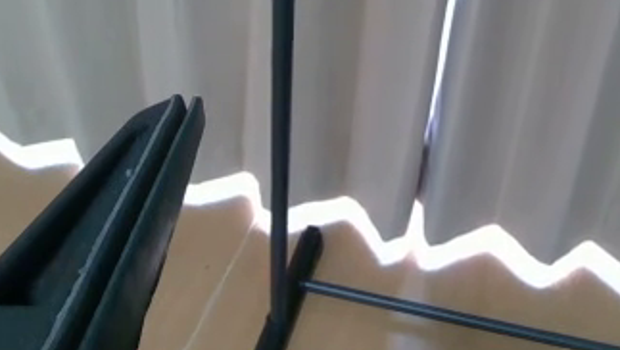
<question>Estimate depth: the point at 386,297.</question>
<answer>1.034 m</answer>
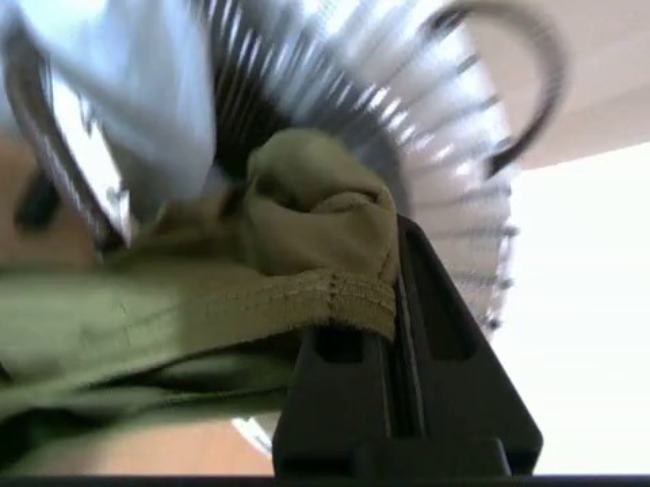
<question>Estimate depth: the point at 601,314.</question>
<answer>0.691 m</answer>
